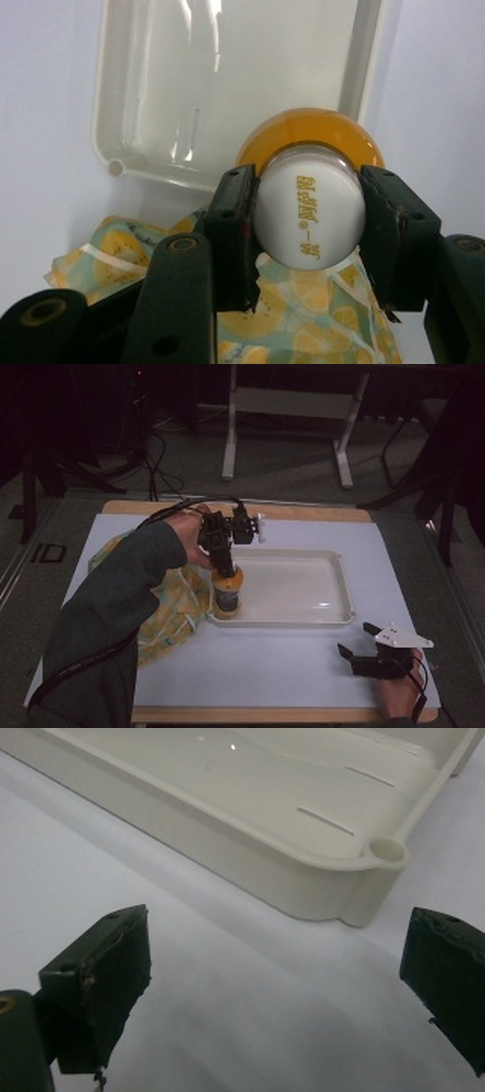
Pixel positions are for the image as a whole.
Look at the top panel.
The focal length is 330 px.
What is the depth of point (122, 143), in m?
0.287
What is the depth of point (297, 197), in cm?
9.0
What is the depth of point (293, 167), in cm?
8.9
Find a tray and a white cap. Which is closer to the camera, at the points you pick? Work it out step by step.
Tray: pixel (141, 163), depth ≈ 28.2 cm
White cap: pixel (308, 217), depth ≈ 9.1 cm
Comparison: 9.1 < 28.2
Answer: white cap
